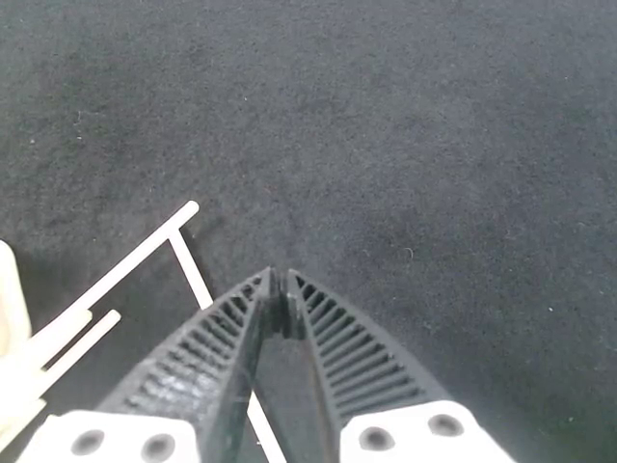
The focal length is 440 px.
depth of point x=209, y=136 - 8.7 inches
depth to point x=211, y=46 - 9.4 inches
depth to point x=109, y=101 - 9.3 inches
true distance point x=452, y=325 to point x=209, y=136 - 5.6 inches
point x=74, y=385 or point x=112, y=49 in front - point x=74, y=385
